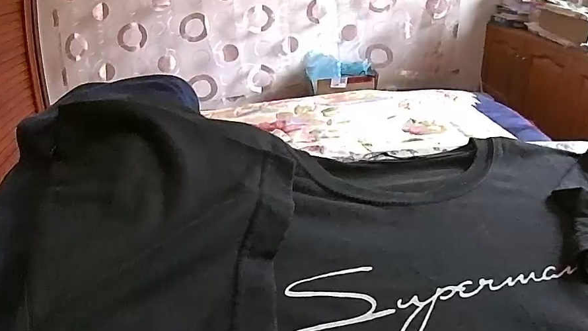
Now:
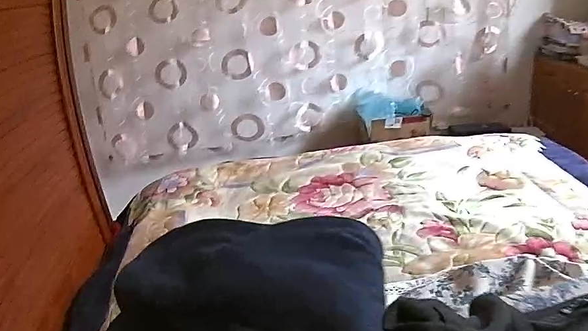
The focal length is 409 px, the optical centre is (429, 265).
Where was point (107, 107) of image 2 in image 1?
[72, 69]
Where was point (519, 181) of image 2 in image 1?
[443, 128]
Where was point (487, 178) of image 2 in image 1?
[412, 125]
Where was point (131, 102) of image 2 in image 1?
[95, 64]
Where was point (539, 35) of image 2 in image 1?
[492, 4]
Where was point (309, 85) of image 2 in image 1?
[262, 48]
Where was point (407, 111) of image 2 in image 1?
[354, 72]
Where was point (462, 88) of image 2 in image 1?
[411, 52]
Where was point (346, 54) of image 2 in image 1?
[298, 18]
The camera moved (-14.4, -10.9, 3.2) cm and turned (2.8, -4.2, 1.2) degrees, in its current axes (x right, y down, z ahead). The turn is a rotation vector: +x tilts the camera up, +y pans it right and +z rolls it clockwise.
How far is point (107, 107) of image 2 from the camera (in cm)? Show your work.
Match in image 1: (72, 69)
Lens distortion: too large to triangulate
Estimated depth ~ 134.4 cm
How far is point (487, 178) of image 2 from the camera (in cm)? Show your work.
Match in image 1: (412, 125)
Lens distortion: too large to triangulate
Estimated depth ~ 118.0 cm
